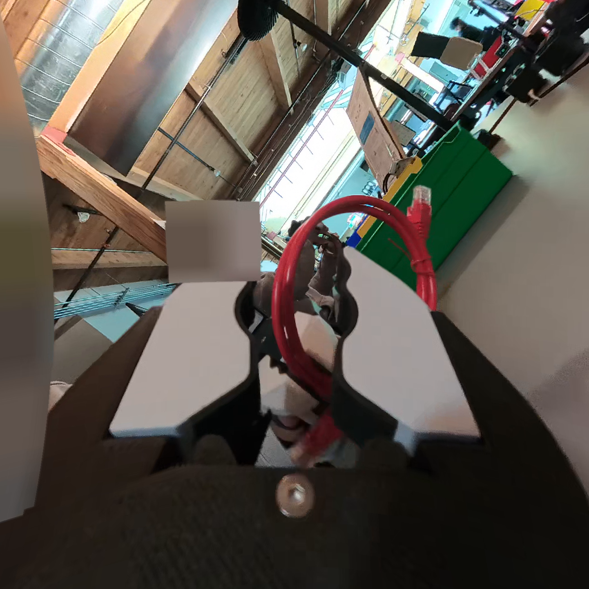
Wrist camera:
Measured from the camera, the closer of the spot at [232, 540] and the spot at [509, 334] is the spot at [232, 540].
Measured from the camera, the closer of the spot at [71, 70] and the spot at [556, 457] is the spot at [556, 457].
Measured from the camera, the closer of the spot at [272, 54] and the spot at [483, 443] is the spot at [483, 443].
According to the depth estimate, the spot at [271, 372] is 0.21 m from the camera.
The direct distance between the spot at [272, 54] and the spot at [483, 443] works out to 5.57 m.
